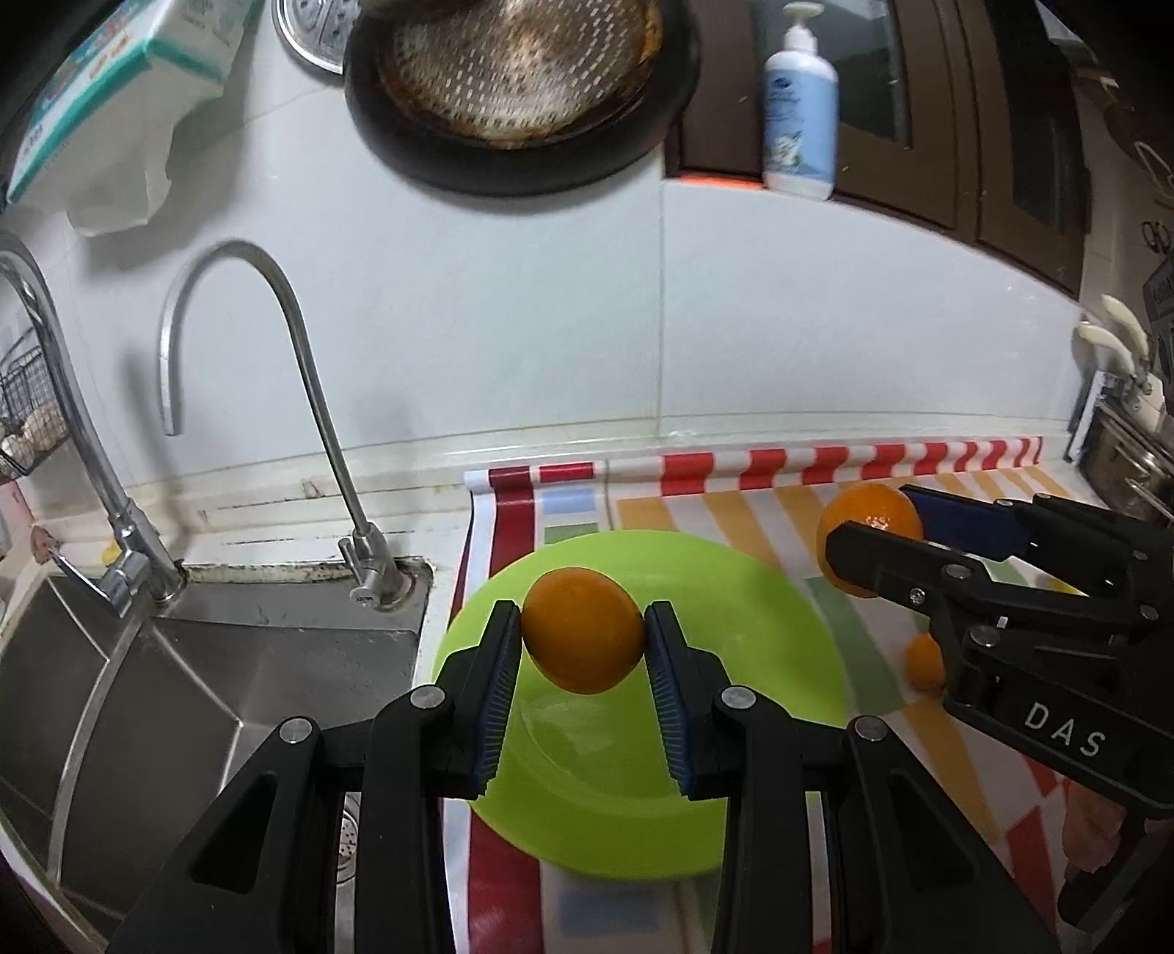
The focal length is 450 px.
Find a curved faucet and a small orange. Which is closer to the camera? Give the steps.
Curved faucet: pixel (381, 584), depth: about 28.2 cm
Small orange: pixel (580, 621), depth: about 11.3 cm
Depths: 11.3 < 28.2
Closer to the camera: small orange
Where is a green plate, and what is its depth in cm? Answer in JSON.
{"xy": [585, 793], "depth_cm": 17.4}
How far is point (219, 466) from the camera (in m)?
0.338
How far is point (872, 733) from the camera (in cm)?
6.2
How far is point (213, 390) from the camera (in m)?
0.294
